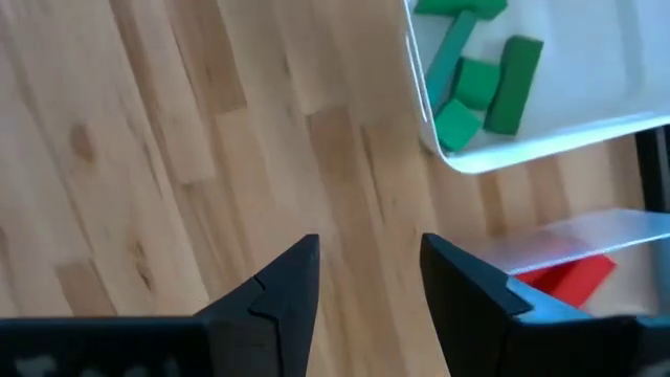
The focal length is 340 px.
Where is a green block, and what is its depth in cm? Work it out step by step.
Location: (521, 51)
Edge pixels: (499, 133), (526, 38)
Size in the image = √((526 - 499)² + (133 - 38)²) = 99 px
Real size ≈ 7.5 cm
Distance from the camera = focal length × real size / size in the image = 340 × 7.5 / 99 = 25.8 cm
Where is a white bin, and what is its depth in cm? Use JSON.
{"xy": [599, 100], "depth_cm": 28.5}
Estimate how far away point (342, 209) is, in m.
0.306
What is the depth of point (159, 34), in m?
0.280
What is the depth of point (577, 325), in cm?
4.4
